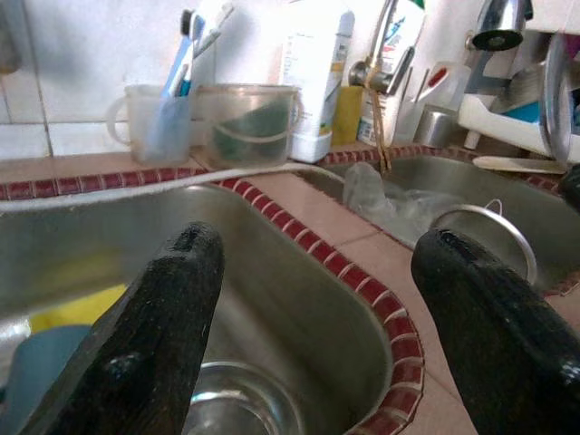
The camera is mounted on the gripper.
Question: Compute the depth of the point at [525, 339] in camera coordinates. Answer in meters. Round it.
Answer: Roughly 0.06 m.

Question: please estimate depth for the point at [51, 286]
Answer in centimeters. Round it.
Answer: Roughly 36 cm.

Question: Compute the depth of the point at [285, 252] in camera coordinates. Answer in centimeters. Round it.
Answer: Roughly 34 cm.

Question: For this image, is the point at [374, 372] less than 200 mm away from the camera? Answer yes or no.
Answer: No.

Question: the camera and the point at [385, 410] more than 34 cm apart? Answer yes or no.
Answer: No.

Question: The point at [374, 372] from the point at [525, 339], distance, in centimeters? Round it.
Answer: Roughly 20 cm.

